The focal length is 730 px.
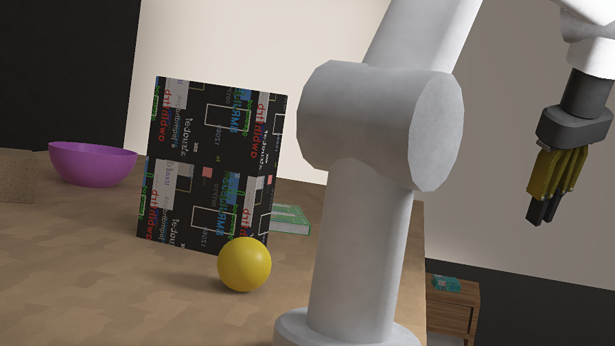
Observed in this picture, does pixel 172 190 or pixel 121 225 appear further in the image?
pixel 121 225

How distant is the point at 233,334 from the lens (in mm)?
621

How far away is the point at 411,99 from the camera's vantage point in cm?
49.5

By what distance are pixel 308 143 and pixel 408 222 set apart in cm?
9.6

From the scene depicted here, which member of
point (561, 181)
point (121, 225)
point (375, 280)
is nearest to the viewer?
point (375, 280)

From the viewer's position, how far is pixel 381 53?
543mm

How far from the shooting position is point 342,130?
1.717 ft

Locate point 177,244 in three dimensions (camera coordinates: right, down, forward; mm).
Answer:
(-164, 90, 916)

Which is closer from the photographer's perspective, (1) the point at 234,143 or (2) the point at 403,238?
(2) the point at 403,238

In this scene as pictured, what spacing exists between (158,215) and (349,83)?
466mm

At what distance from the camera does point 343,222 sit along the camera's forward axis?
1.748 feet

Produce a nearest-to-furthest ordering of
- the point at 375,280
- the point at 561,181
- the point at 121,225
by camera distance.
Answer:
1. the point at 375,280
2. the point at 561,181
3. the point at 121,225

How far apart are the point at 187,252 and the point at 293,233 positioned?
0.843 feet

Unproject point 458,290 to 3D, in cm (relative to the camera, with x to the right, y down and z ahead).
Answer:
(47.4, 37.0, 228.6)

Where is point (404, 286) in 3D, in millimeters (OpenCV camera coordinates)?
(118, 138, 884)

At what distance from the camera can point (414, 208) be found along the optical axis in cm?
164.0

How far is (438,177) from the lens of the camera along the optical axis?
54.2 centimetres

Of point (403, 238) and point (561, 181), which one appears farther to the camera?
point (561, 181)

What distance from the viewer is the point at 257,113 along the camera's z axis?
87.2 cm

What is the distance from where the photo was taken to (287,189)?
1.645 meters

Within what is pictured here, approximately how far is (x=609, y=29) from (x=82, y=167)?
2.792 feet

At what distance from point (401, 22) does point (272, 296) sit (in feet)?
1.097

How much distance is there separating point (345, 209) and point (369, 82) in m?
0.093
